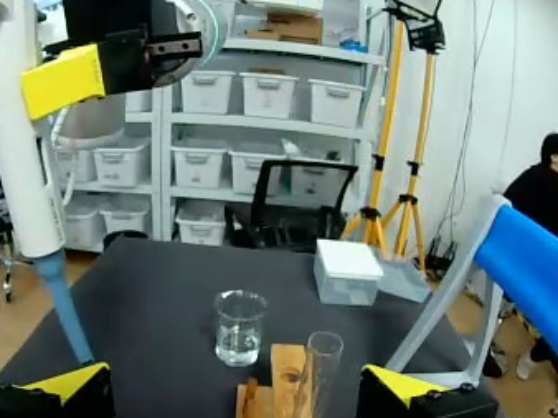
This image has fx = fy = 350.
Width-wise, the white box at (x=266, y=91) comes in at 9 inches.
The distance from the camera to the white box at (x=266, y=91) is 65 inches.
